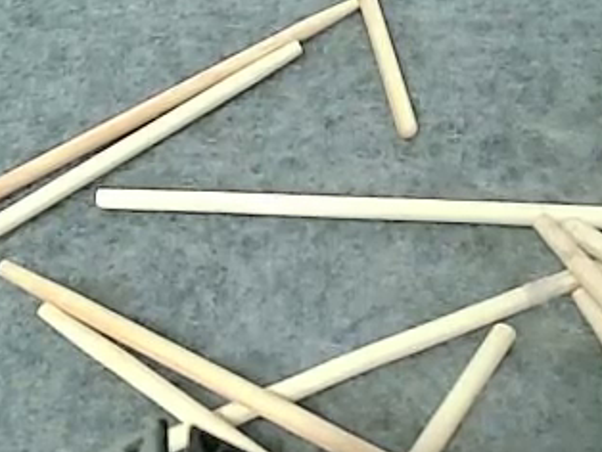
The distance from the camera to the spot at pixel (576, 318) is 18.9 cm.
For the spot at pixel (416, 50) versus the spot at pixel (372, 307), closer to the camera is the spot at pixel (372, 307).
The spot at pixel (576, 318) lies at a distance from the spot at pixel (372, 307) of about 4.3 cm.
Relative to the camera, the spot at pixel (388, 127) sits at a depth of 22.4 cm.
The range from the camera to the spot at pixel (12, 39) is 25.5 cm.
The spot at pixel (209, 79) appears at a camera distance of 23.6 cm.
